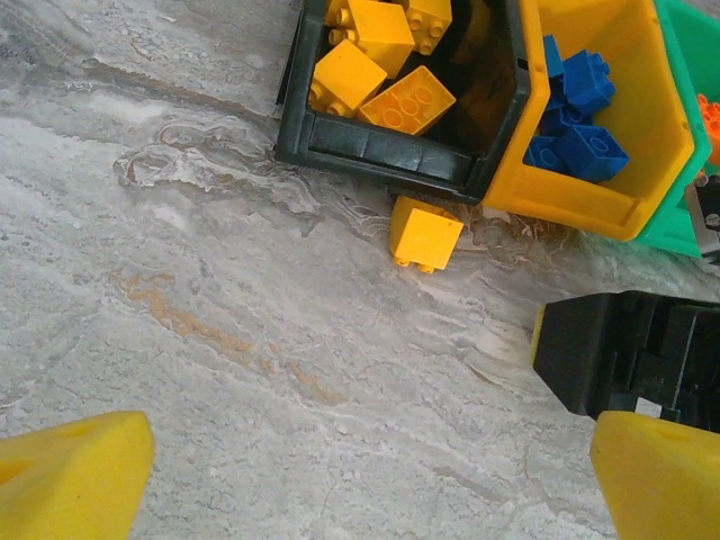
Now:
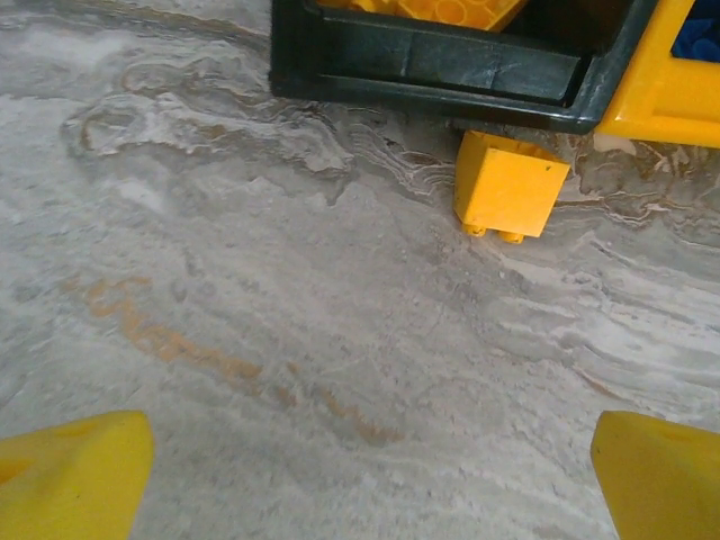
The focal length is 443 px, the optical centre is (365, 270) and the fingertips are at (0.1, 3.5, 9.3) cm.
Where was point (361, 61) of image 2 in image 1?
[336, 145]
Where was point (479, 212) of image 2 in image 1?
[405, 250]
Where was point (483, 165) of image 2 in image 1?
[409, 218]
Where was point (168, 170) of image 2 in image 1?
[190, 201]
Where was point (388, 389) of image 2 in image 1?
[338, 366]
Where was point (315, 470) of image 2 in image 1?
[285, 419]
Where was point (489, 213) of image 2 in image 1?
[412, 251]
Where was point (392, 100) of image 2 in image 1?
[352, 171]
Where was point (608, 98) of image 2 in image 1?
[487, 183]
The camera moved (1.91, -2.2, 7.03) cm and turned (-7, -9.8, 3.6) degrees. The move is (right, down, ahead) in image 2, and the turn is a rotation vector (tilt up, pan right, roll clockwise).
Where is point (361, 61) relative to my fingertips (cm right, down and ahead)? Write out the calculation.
Match in image 1: (336, 145)
Lens distortion: small
Corrected for the turn = (336, 145) rotated by (7, 9.8, -3.6) degrees = (402, 84)
Parallax in x = 402 − 361 = 41 px
Pixels from centre = 402 − 365 = 37 px
Depth = (focal length × move right − pixels from centre × move ahead) / parallax = (443 × 1.91 − 37 × 7.03) / 41 = (846.13 − 260.11) / 41 = 586.02 / 41 = 14.3 cm
Right of the camera = (x − centre x) × depth / focal length = (361 − 365) × 14.3 / 443 = -0.1 cm
Down from the camera = (y − centre y) × depth / focal length = (61 − 270) × 14.3 / 443 = -6.7 cm
Offset = (right, down, depth) − fingertips = (-0.1, -6.7, 14.3) − (0.1, 3.5, 9.3) = (-0.2, -10.2, 5.0) cm
Is that point where the fingertips would close? no
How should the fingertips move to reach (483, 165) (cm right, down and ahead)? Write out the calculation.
Match in image 1: (409, 218)
Lens distortion: small
Corrected for the turn = (409, 218) rotated by (7, 9.8, -3.6) degrees = (484, 154)
Parallax in y = 154 − 165 = -11 px
Pixels from centre = 154 − 270 = -116 px
Depth = (focal length × move down − pixels from centre × move ahead) / parallax = (443 × (-2.2) − (-116) × 7.03) / (-11) = (-974.6 − (-815.48)) / (-11) = -159.12 / (-11) = 14.5 cm
Right of the camera = (x − centre x) × depth / focal length = (483 − 365) × 14.5 / 443 = 3.9 cm
Down from the camera = (y − centre y) × depth / focal length = (165 − 270) × 14.5 / 443 = -3.4 cm
Offset = (right, down, depth) − fingertips = (3.9, -3.4, 14.5) − (0.1, 3.5, 9.3) = (3.8, -6.9, 5.2) cm
Is that point where the fingertips would close? no
